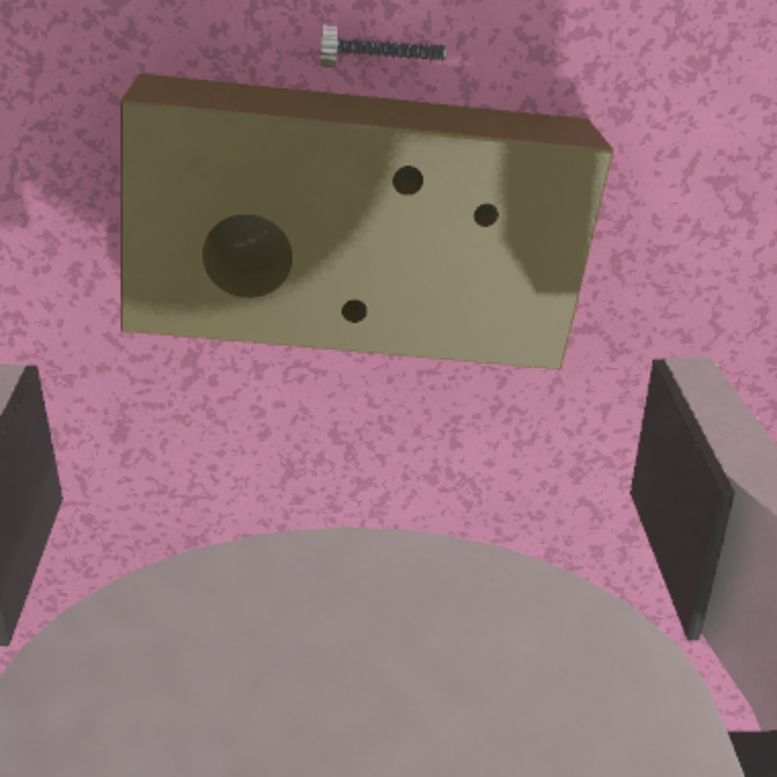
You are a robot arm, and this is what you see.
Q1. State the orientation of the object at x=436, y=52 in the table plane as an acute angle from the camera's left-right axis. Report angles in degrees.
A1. Approx. 5 degrees

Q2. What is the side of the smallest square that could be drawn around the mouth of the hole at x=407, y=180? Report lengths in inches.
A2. Approx. 0.2 inches

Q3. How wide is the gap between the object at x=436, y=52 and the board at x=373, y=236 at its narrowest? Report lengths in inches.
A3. Approx. 0.2 inches

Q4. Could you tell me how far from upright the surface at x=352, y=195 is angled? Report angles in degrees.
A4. Approx. 90 degrees

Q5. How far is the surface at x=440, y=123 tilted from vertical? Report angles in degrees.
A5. Approx. 1 degree

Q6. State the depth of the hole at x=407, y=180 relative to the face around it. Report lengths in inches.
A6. Approx. 0.3 inches

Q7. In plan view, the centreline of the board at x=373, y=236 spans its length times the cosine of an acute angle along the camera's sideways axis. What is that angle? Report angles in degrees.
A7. Approx. 7 degrees

